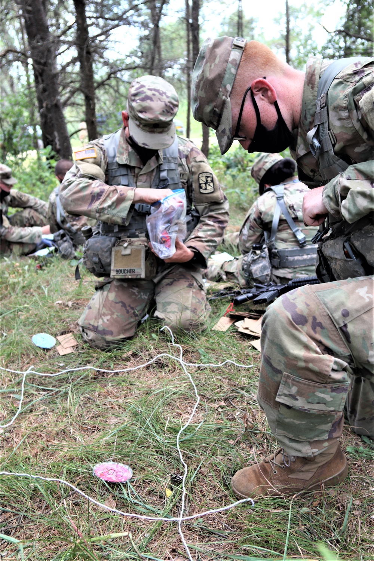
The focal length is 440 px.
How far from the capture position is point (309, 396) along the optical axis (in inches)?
63.3

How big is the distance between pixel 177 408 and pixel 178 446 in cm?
35

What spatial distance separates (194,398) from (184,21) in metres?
8.44

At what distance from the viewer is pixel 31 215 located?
6.70m

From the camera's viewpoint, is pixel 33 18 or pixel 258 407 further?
pixel 33 18

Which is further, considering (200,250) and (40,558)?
(200,250)

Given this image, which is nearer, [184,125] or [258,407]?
[258,407]

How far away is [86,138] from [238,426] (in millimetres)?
12733

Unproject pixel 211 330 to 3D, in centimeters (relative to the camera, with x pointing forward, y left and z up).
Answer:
(328, -18, -37)

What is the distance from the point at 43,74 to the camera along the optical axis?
7.71 metres

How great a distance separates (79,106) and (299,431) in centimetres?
929

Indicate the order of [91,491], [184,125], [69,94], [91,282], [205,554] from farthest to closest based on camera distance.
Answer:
[184,125] > [69,94] > [91,282] > [91,491] > [205,554]

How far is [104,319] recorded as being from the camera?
328cm

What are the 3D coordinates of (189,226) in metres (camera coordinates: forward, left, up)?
(3.64, -0.02, 0.45)

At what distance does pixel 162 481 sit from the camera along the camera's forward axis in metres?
1.94

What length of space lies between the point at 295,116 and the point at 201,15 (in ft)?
27.4

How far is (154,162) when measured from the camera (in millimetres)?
3324

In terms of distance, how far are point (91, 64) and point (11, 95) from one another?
288 centimetres

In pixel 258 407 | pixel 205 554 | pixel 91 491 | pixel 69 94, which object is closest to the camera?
pixel 205 554

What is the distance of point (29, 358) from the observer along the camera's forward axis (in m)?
3.10

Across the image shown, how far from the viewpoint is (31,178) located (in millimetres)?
8039

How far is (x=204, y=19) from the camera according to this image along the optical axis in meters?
8.61

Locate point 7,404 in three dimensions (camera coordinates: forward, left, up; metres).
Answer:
(2.57, 1.04, -0.72)
